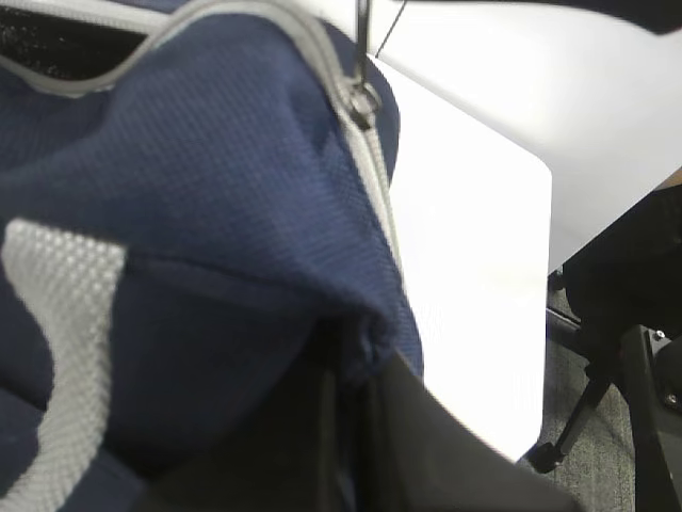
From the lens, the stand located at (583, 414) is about 1314 millimetres away.
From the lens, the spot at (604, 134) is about 654 millimetres away.
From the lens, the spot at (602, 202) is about 722 millimetres away.
